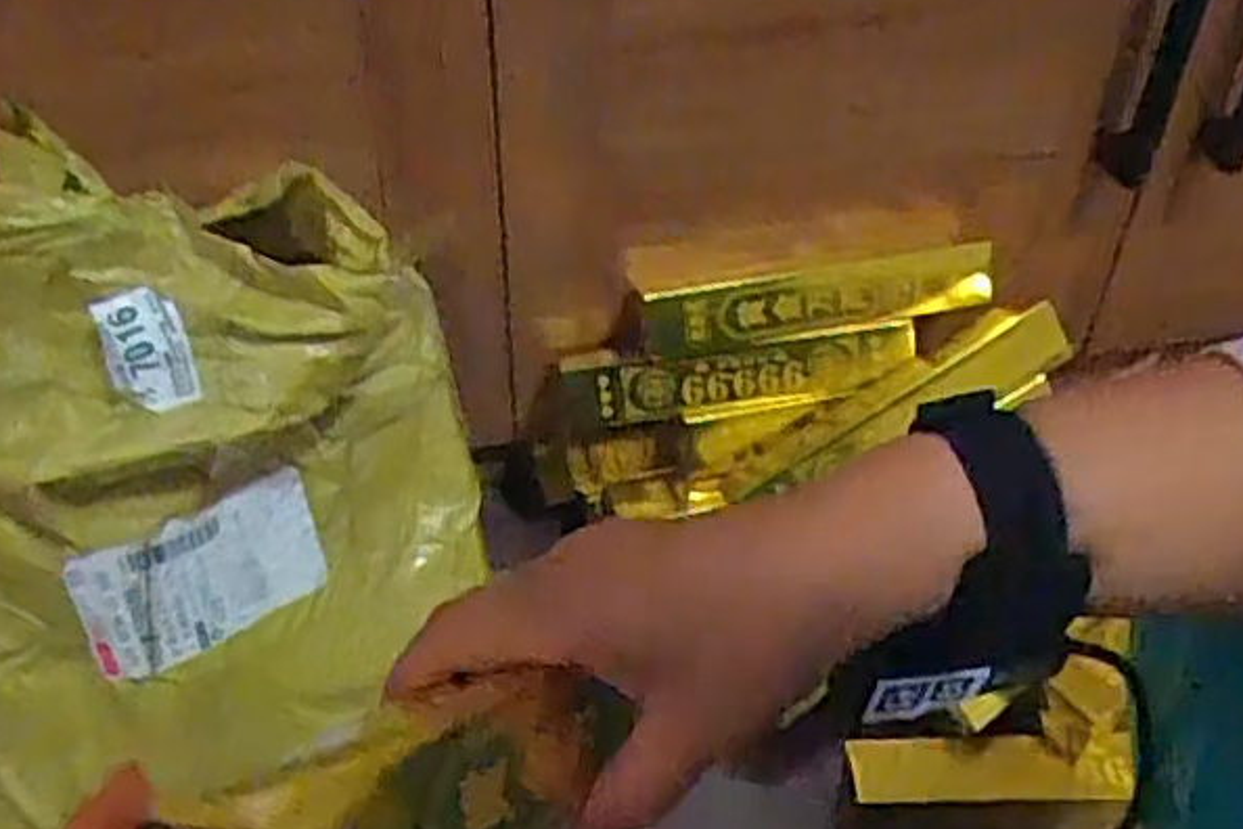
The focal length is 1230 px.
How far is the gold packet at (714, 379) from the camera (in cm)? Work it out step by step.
Endpoints: (557, 407), (915, 355)
Real span ~ 24.2 cm
Span in the image = sqrt((915 - 557)**2 + (407 - 355)**2) = 362 px
Depth = focal length * real span / span in the image = 1230 * 24.2 / 362 = 82.2 cm
